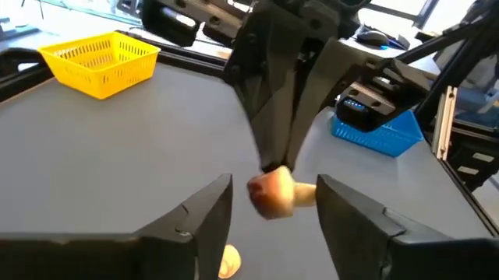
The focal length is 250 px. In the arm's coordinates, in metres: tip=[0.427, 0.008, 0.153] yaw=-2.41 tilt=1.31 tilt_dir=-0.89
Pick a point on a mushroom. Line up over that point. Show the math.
Mushroom: at (272, 193)
Where the gripper would land: (275, 186)
Gap right in the image ≈ -0.003 m
Gap up in the image ≈ -0.008 m
Image right, in the arm's axes = (cos(yaw), sin(yaw)) = (cos(-2.41), sin(-2.41)) = (-0.744, -0.668)
Image up, in the arm's axes = (-sin(yaw), cos(yaw)) = (0.668, -0.744)
Move = gap right × image right + gap up × image up = -0.003 × (-0.744, -0.668) + (-0.008) × (0.668, -0.744) = (-0.003, 0.008) m
New position = tip + move = (0.427, 0.008) + (-0.003, 0.008) = (0.424, 0.016) m
Length of the move = √((-0.003)² + 0.008²) = 0.009 m
Lined up to begin with (within 0.02 m)? 0.009 < 0.02, so yes
